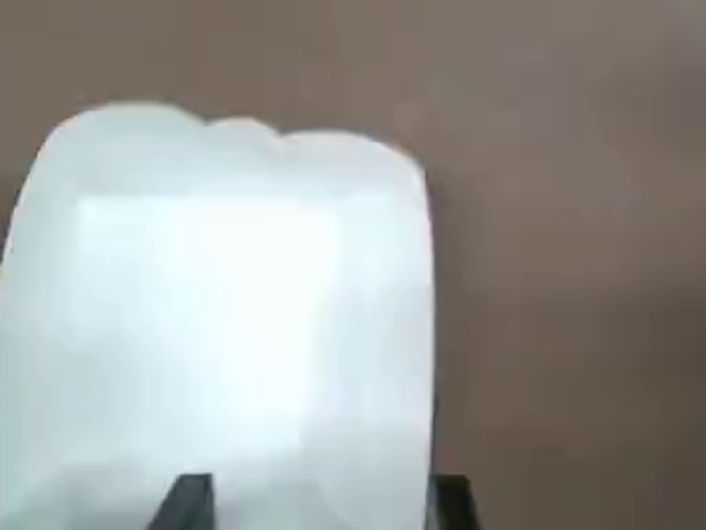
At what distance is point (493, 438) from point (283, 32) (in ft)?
0.449

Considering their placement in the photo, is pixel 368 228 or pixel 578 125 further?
pixel 578 125

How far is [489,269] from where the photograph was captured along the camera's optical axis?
9.05 inches

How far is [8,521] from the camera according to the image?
15.5 centimetres

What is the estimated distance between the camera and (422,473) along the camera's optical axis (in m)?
0.173

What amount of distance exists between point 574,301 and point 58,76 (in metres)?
0.165

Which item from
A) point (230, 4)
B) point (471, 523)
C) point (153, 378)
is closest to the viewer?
point (471, 523)

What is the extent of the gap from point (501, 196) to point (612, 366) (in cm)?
6.3

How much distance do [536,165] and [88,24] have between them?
13.6cm

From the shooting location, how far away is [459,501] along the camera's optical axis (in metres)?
0.137

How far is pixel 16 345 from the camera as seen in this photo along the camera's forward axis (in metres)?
0.159

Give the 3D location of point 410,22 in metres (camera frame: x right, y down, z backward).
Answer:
(0.017, -0.072, -0.226)

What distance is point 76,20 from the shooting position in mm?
218

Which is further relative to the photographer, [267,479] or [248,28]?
[248,28]

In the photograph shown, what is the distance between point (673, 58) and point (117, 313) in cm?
17.9

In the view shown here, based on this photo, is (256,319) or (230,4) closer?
(256,319)

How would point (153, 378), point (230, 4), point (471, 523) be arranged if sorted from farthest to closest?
point (230, 4)
point (153, 378)
point (471, 523)

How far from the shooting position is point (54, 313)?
0.161 meters

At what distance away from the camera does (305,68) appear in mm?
224

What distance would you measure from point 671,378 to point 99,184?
0.581 feet

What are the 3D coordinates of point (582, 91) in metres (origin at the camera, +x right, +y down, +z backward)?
(0.069, -0.052, -0.231)

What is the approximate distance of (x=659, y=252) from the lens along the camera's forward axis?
23.4cm

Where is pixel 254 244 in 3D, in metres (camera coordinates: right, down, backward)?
(-0.022, -0.005, -0.173)
